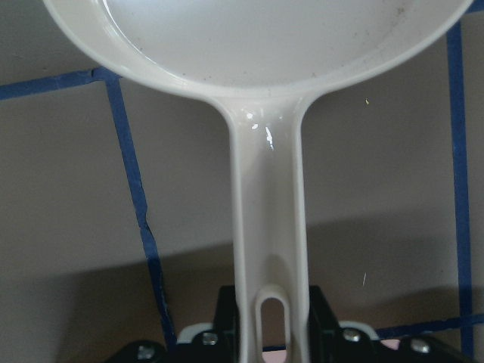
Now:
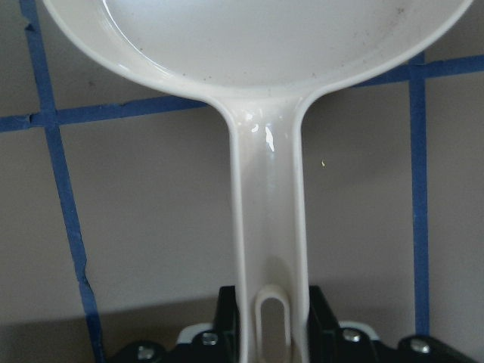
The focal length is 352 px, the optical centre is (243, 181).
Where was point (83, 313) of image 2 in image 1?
[145, 257]
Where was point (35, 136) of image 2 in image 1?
[97, 90]
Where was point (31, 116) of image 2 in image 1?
[93, 70]
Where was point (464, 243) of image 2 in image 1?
out of view
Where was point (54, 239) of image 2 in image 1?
[116, 188]
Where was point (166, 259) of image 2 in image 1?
[222, 202]
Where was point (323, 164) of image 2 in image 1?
[367, 102]
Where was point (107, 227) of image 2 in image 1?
[165, 174]
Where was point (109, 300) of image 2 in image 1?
[168, 244]
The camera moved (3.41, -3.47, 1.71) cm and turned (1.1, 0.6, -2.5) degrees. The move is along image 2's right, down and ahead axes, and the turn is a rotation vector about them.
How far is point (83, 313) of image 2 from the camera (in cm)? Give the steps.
Match in image 1: (145, 257)
Lens distortion: small
With the camera's turn undone = (145, 257) rotated by (-1.1, -0.6, 2.5) degrees = (137, 260)
Parallax in x = 137 − 83 = 54 px
Pixels from centre = 137 − 243 = -106 px
Depth = (focal length × move right − pixels from centre × move ahead) / parallax = (352 × 3.41 − (-106) × 1.71) / 54 = (1200.32 − (-181.26)) / 54 = 1381.58 / 54 = 25.6 cm
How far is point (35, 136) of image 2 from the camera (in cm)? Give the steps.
Match in image 1: (97, 90)
Lens distortion: small
With the camera's turn undone = (97, 90) rotated by (-1.1, -0.6, 2.5) degrees = (97, 90)
Parallax in x = 97 − 35 = 62 px
Pixels from centre = 97 − 243 = -146 px
Depth = (focal length × move right − pixels from centre × move ahead) / parallax = (352 × 3.41 − (-146) × 1.71) / 62 = (1200.32 − (-249.66)) / 62 = 1449.98 / 62 = 23.4 cm
